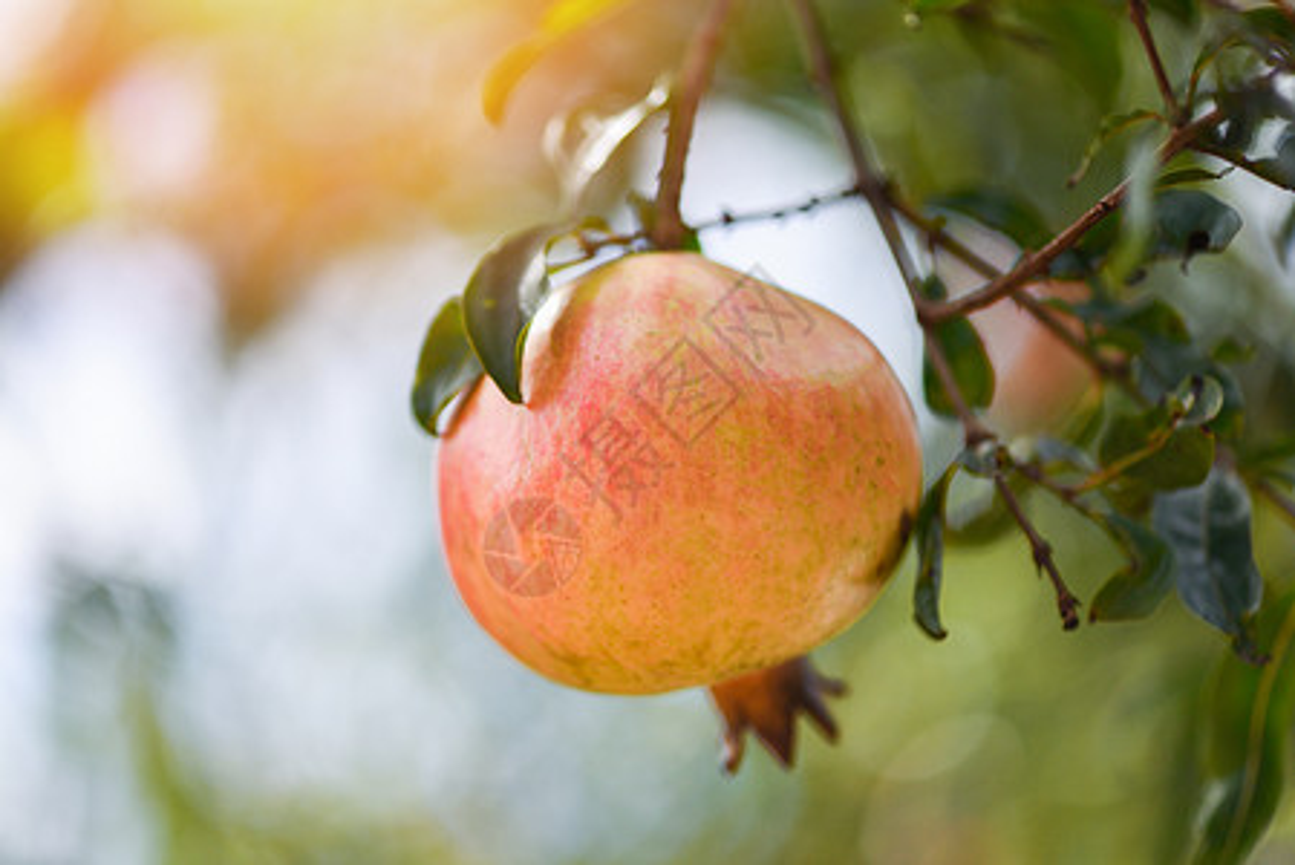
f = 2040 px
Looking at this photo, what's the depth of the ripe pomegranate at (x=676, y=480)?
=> 345 mm
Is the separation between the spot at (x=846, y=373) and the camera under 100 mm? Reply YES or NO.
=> NO
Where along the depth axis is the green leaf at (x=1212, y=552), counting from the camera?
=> 379 mm
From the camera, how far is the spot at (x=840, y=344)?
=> 367 mm
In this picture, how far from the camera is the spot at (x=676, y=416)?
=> 346 mm
